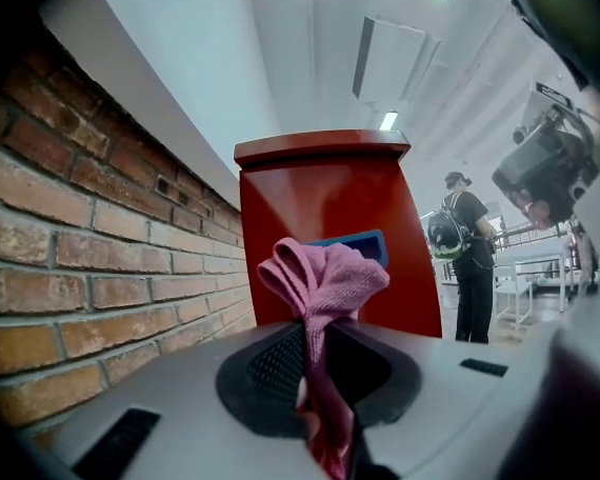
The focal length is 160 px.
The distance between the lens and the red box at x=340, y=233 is 13.8 cm.
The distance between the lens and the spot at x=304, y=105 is 168.6 cm.
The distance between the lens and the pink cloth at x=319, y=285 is 10.1 cm.
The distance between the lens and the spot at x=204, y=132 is 26.3 cm.
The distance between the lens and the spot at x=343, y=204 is 14.3 cm.
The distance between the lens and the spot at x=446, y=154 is 260.4 cm.
